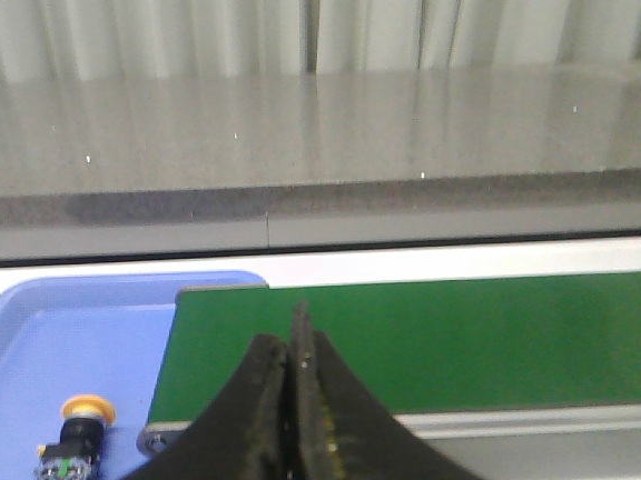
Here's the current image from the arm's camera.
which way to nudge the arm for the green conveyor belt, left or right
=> right
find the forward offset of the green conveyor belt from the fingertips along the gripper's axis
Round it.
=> 10 inches
